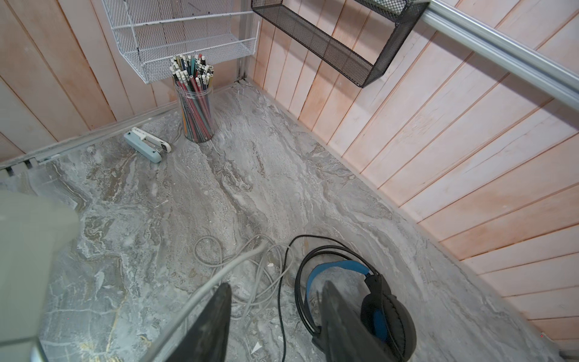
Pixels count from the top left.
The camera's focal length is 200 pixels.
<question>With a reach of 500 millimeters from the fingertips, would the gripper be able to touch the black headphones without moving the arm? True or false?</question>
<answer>True</answer>
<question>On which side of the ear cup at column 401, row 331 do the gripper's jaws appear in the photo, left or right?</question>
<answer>Left</answer>
